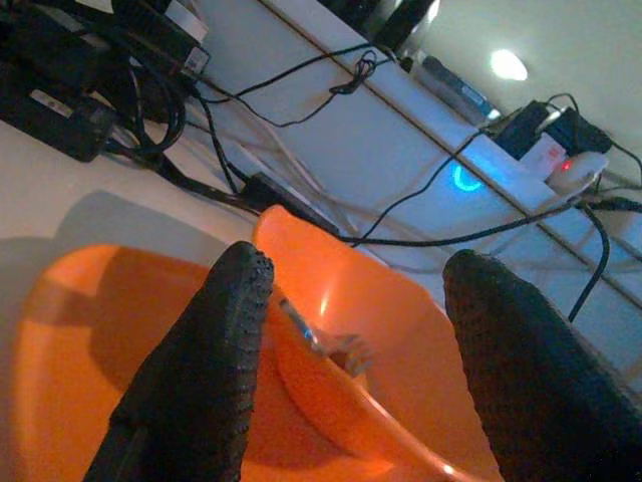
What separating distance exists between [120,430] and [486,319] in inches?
2.60

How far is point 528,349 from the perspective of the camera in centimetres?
6.7

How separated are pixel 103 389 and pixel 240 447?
0.314 ft

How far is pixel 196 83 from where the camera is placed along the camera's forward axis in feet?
1.646

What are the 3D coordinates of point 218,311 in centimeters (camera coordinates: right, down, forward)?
(-1.9, 1.1, 7.1)

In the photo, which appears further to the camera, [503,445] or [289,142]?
[289,142]

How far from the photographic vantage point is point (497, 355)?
0.074 meters

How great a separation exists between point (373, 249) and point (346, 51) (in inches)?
9.55

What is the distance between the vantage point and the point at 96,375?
141 millimetres

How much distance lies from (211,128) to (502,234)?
14.98 inches

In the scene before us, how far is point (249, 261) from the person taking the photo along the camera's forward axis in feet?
0.287

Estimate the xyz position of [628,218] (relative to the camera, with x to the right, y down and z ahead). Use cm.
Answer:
(35.2, -3.5, 46.4)

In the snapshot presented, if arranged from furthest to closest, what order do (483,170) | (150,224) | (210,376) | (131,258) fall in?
(483,170)
(150,224)
(131,258)
(210,376)

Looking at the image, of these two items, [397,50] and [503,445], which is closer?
[503,445]

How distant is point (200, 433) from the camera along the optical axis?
0.060 m

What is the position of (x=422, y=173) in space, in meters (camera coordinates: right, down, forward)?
(0.122, -0.092, 0.499)

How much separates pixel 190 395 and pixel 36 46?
26.9 centimetres

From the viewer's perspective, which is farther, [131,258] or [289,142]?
[289,142]

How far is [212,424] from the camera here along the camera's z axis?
6.2 cm

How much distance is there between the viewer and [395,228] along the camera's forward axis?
0.514 meters

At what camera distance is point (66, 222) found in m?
0.233

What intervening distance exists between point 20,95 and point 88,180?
6.2cm

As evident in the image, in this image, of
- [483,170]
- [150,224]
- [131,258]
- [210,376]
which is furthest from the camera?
[483,170]
